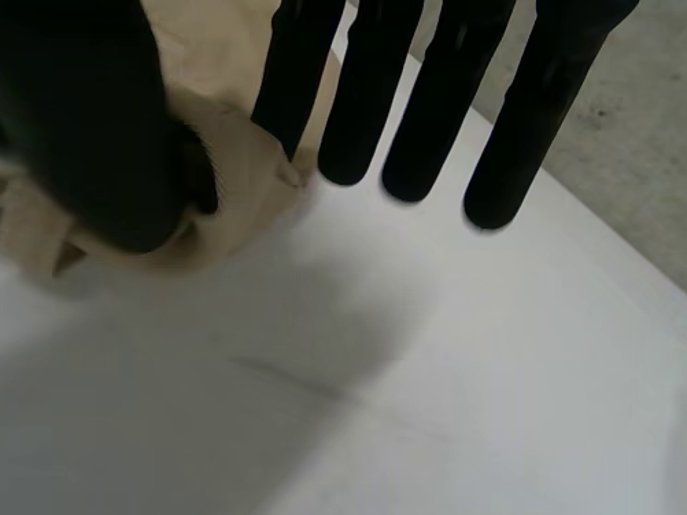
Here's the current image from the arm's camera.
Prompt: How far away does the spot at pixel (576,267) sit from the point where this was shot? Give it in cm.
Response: 39.4 cm or so.

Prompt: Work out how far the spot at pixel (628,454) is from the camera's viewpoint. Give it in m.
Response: I'd say 0.243 m.

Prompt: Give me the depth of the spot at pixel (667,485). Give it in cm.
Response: That's 24.4 cm.

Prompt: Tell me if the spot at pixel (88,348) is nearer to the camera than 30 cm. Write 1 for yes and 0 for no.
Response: 1

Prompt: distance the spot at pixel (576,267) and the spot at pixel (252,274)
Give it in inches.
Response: 11.3 in

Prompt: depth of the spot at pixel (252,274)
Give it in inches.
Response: About 7.2 in.

